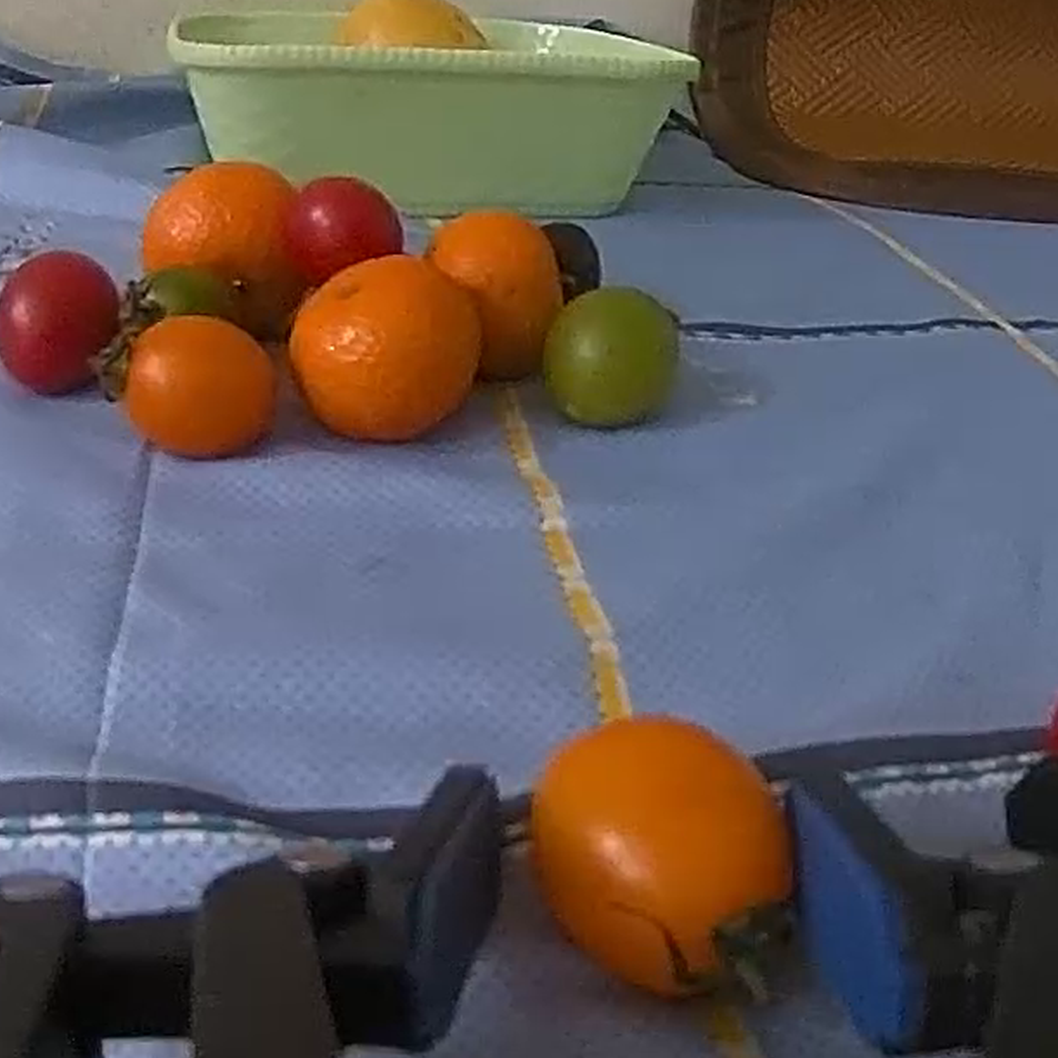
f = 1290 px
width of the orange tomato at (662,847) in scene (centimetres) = 3
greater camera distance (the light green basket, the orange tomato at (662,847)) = light green basket
